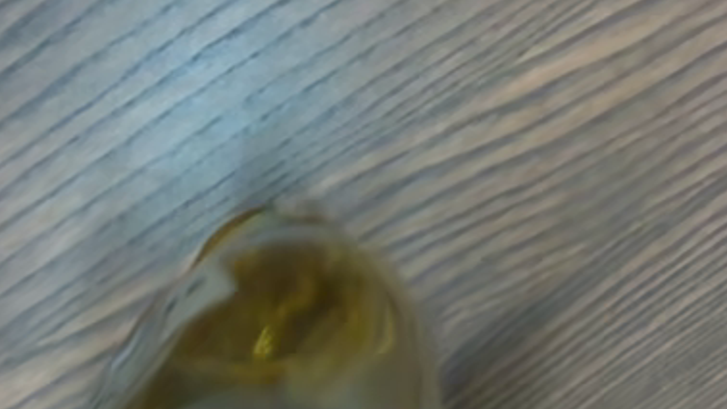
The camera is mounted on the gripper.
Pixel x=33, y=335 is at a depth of 19.1 centimeters.
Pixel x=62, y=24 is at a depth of 19.1 centimeters.
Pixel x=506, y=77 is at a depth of 21.3 centimeters.
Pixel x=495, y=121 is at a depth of 21.2 centimeters.
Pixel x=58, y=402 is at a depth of 19.2 centimeters.
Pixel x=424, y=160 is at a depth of 20.9 centimeters.
